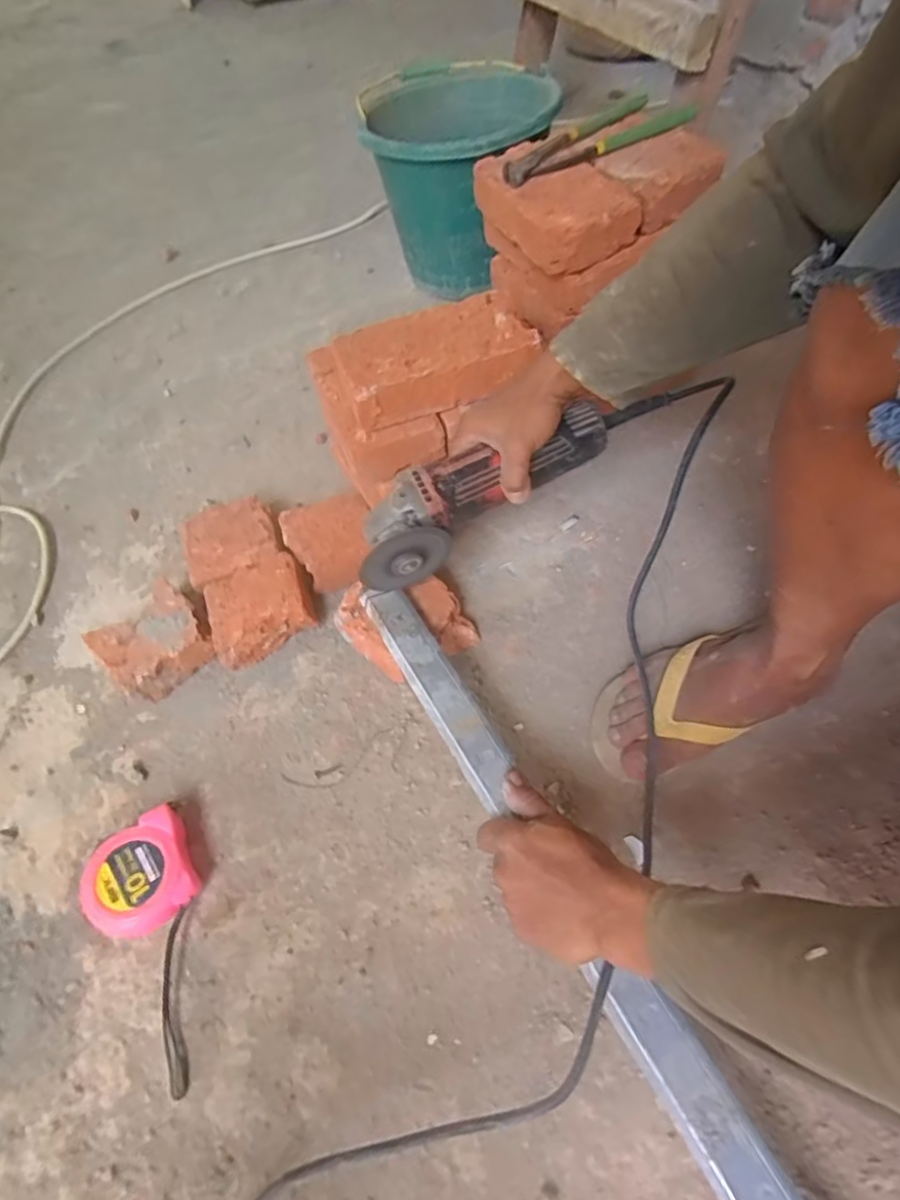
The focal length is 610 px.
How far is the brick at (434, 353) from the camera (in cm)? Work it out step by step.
Edge pixels: (343, 388), (537, 333)
Actual size ~ 20.7 cm
Size in pixels = sqrt((537 - 343)**2 + (388 - 333)**2) = 202 px
Depth = focal length * actual size / size in pixels = 610 * 20.7 / 202 = 62.5 cm
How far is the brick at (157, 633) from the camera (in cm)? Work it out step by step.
Edge pixels: (106, 670), (203, 602)
Actual size ~ 12.6 cm
Size in pixels = sqrt((203 - 106)**2 + (670 - 602)**2) = 118 px
Depth = focal length * actual size / size in pixels = 610 * 12.6 / 118 = 65.1 cm
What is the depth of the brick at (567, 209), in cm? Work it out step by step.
Edge pixels: (477, 162), (628, 246)
Actual size ~ 19.4 cm
Size in pixels = sqrt((628 - 477)**2 + (246 - 162)**2) = 173 px
Depth = focal length * actual size / size in pixels = 610 * 19.4 / 173 = 68.4 cm
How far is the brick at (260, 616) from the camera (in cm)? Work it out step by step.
Edge pixels: (210, 631), (312, 589)
Actual size ~ 11.9 cm
Size in pixels = sqrt((312 - 210)**2 + (631 - 589)**2) = 110 px
Depth = focal length * actual size / size in pixels = 610 * 11.9 / 110 = 66.0 cm
